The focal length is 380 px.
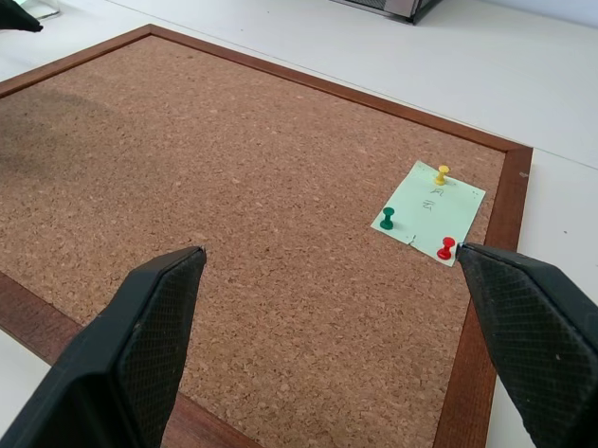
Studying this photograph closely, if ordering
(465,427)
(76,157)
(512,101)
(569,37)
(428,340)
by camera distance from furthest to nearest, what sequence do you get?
(569,37) → (512,101) → (76,157) → (428,340) → (465,427)

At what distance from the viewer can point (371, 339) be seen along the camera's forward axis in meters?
0.172

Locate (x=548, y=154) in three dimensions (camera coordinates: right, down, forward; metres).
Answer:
(0.202, -0.056, 0.301)

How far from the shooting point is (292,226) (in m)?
0.215

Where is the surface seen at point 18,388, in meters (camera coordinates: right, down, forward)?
(-0.116, 0.068, 0.150)

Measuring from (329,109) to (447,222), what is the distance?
13.9 centimetres

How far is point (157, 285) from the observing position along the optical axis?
73 millimetres

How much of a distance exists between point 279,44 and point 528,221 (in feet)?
0.984

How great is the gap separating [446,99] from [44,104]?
340 millimetres

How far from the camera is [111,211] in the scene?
0.212 meters

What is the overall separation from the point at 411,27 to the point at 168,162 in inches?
14.92

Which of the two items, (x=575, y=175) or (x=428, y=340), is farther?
(x=575, y=175)

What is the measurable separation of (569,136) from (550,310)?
0.329 m

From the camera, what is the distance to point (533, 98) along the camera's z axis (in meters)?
0.364

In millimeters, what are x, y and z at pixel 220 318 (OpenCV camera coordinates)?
(-37, 44, 172)

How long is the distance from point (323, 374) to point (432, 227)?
0.114 meters

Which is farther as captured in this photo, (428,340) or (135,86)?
(135,86)

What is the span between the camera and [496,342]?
8.7cm

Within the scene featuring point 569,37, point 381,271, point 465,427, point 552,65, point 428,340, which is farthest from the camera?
point 569,37

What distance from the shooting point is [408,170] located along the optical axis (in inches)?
10.29

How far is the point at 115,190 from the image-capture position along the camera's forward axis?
0.224 m

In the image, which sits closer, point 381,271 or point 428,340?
point 428,340

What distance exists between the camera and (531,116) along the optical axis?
34.1 cm
